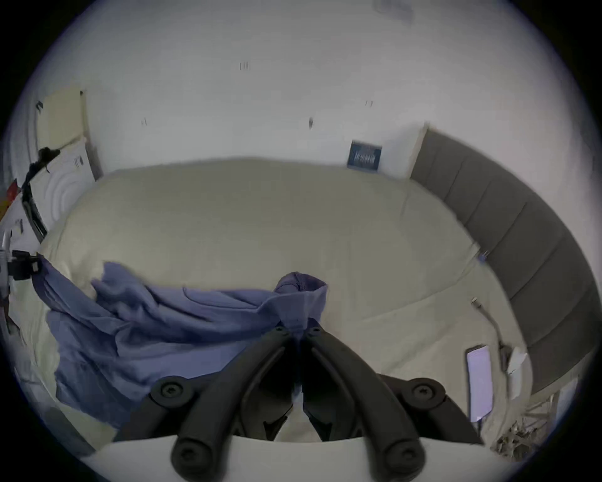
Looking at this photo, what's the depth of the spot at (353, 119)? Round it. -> 72 centimetres.
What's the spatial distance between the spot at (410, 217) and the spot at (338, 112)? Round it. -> 61 centimetres.
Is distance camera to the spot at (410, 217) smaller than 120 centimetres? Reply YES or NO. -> YES.
